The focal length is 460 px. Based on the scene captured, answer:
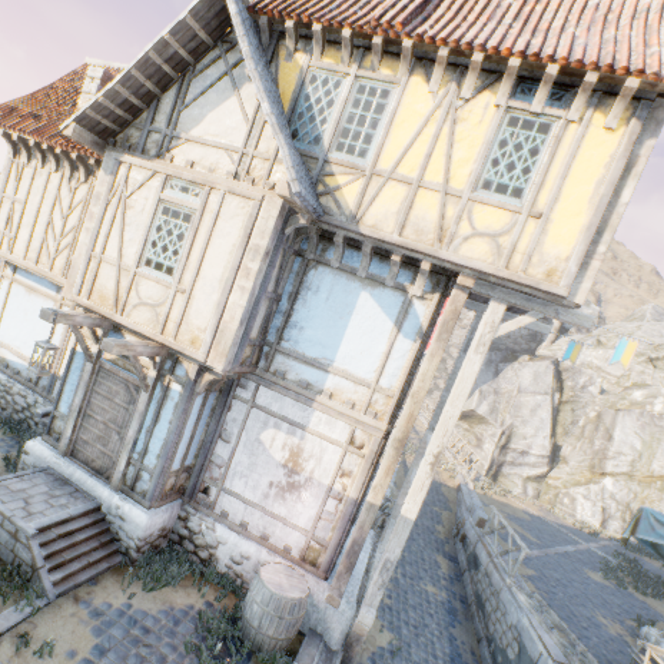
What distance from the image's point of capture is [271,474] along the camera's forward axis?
8540 mm

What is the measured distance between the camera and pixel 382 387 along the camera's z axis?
8.19m

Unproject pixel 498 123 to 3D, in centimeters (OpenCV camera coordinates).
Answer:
(246, -312, 740)

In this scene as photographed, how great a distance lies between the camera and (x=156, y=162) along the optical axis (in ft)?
27.8

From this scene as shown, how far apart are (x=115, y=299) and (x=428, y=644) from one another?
1233cm

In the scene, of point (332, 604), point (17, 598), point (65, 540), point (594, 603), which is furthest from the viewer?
point (594, 603)

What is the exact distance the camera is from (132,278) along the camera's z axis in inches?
324

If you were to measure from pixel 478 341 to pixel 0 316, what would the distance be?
1201cm

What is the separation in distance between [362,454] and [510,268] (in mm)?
3885

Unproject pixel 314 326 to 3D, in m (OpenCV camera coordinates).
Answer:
(-0.37, -0.08, 8.49)

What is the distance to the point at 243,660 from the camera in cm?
688

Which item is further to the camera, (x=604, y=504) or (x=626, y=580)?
(x=604, y=504)

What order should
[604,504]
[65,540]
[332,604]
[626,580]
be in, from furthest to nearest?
1. [604,504]
2. [626,580]
3. [332,604]
4. [65,540]

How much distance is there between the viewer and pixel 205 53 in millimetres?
8338

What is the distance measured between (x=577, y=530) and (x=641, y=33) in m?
22.0

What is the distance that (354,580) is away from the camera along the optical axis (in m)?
8.63

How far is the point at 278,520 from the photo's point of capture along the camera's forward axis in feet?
27.7

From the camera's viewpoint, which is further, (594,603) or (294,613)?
(594,603)

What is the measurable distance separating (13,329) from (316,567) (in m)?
9.90

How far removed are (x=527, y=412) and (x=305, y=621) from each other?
121 ft

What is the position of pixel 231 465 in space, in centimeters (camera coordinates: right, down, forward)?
(-200, 264, 871)

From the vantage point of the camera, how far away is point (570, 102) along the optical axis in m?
7.22

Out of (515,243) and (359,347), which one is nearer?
(515,243)
